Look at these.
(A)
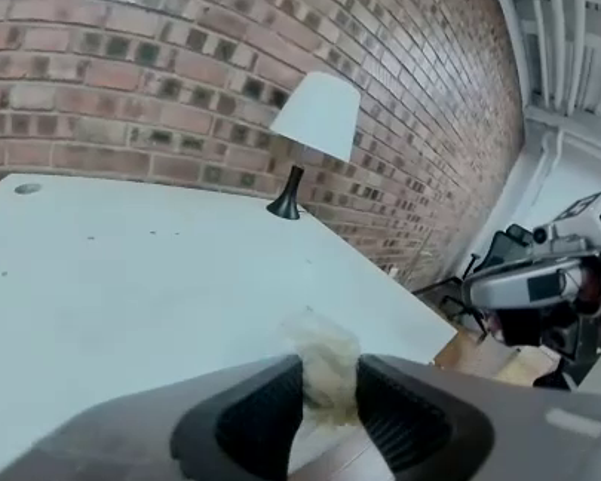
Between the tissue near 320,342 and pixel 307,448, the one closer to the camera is the tissue near 320,342.
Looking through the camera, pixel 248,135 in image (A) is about 0.571 m away.
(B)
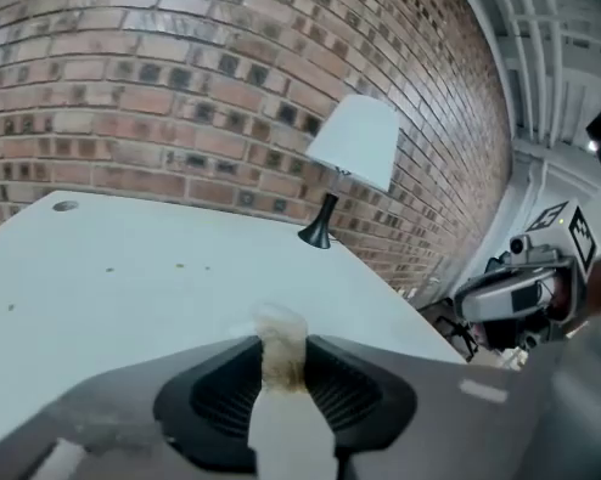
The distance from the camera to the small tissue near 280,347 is 0.098 m.
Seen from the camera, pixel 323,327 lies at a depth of 0.227 m.
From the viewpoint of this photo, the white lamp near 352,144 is 0.343 m away.
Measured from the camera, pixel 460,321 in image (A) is 1.939 m away.
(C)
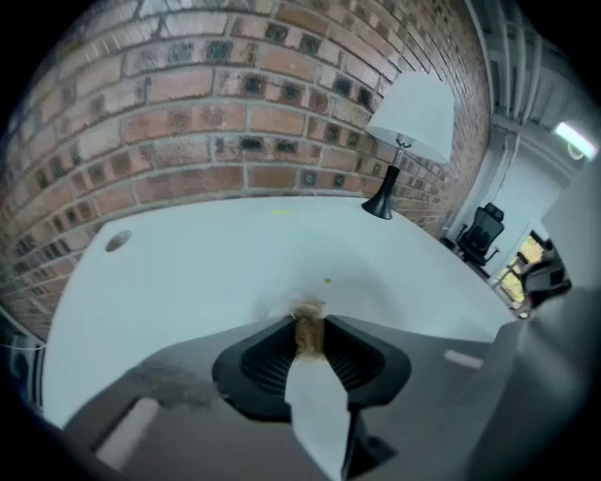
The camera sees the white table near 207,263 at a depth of 0.152 m.
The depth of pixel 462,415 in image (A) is 0.041 m.
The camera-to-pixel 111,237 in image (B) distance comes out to 0.198 m.
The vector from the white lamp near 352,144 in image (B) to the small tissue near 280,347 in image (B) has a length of 0.372 m.
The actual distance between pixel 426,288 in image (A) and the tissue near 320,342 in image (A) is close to 2.569 m.
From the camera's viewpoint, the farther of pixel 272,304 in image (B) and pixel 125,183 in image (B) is pixel 125,183 in image (B).
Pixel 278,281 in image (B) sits 0.283 m from the camera.
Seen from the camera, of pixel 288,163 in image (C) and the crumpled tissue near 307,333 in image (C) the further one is pixel 288,163 in image (C).
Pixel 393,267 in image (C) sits 0.206 m from the camera.
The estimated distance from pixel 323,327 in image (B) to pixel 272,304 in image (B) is 0.072 m.
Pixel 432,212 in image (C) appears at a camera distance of 0.936 m.
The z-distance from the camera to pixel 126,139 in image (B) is 0.269 m.
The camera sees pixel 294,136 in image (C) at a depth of 0.261 m.
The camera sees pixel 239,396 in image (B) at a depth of 0.066 m.
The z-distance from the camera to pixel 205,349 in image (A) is 0.194 m.
